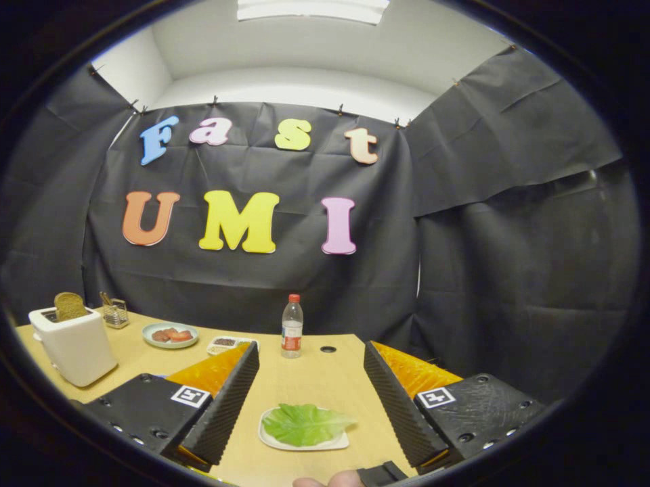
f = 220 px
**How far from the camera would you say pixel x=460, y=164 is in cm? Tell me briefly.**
About 73.4 centimetres from the camera.

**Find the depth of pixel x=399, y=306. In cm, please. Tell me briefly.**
That's 101.7 centimetres.

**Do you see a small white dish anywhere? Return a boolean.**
True

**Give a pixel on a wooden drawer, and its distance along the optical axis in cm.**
This photo doesn't show any wooden drawer.

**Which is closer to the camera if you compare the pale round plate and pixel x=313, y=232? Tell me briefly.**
That's the pale round plate.

